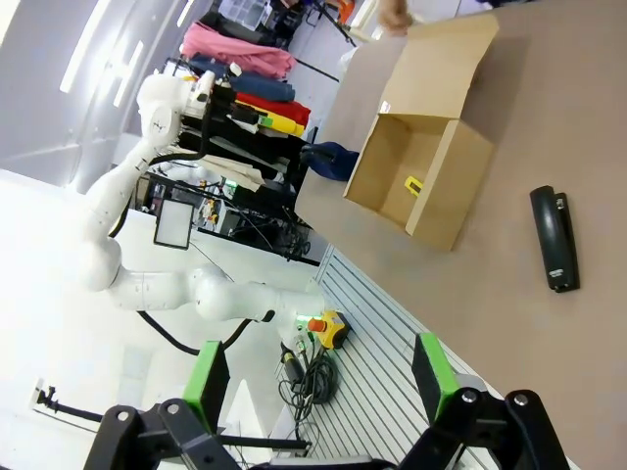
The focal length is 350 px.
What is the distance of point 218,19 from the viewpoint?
1.803 meters

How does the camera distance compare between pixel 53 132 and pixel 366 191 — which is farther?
pixel 53 132

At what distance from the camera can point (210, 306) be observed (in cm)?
89.0

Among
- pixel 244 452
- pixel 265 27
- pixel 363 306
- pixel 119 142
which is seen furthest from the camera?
pixel 265 27

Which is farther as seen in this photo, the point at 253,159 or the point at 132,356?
the point at 253,159

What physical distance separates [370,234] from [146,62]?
616.6 cm

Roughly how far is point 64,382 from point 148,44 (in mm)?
5461

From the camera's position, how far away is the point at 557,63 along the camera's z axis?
0.381 m

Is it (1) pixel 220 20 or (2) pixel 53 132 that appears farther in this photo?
(2) pixel 53 132

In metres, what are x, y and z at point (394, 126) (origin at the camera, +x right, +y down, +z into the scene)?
(0.159, -0.229, 0.666)

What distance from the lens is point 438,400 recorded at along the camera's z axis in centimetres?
10.0

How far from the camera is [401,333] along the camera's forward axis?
2.476 ft

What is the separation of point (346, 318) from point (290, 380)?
31.5cm

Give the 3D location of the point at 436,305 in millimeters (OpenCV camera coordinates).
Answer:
(188, 96, 518)

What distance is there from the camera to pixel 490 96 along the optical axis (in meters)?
0.502

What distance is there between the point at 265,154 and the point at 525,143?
176.5cm

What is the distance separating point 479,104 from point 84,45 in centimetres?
349.7

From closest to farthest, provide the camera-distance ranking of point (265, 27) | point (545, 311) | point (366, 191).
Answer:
point (545, 311)
point (366, 191)
point (265, 27)

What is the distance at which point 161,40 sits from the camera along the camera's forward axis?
5.328 metres

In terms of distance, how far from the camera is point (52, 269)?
1432mm

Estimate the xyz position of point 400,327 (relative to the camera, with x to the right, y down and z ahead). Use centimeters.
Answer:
(19.3, 19.1, 76.4)

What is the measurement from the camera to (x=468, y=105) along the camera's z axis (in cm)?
54.8

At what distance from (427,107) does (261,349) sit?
116.2 centimetres
